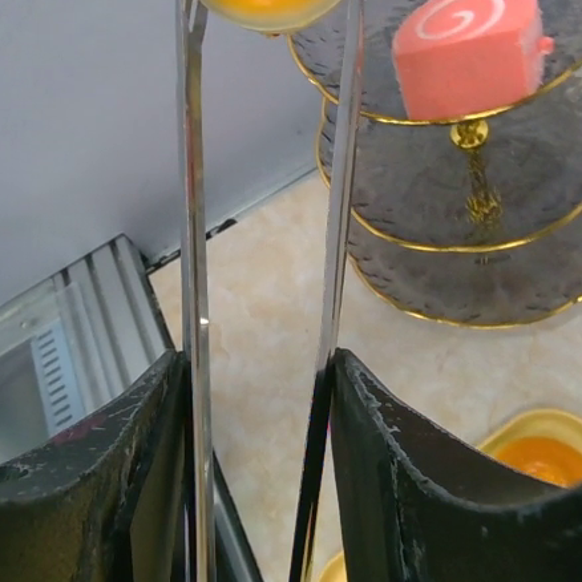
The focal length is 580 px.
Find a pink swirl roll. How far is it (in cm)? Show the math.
Pixel: (471, 43)
Edge pixels: (397, 71), (541, 30)
Size in the image = sqrt((541 - 397)^2 + (71 - 30)^2) = 150 px
Actual size ≈ 5.6 cm
Depth = focal length * actual size / size in the image = 580 * 5.6 / 150 = 21.7 cm
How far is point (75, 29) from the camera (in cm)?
42.7
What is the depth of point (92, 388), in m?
0.52
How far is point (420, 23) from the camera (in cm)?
24.4
